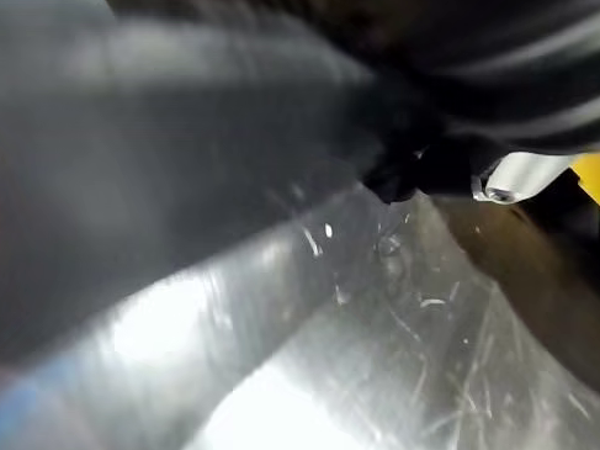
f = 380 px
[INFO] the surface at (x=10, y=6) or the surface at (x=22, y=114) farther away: the surface at (x=10, y=6)
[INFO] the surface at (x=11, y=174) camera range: 8.3 centimetres
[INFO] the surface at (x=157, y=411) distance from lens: 10.3 centimetres
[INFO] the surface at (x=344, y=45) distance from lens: 8.5 centimetres
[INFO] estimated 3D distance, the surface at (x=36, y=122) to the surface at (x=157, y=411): 7.9 centimetres
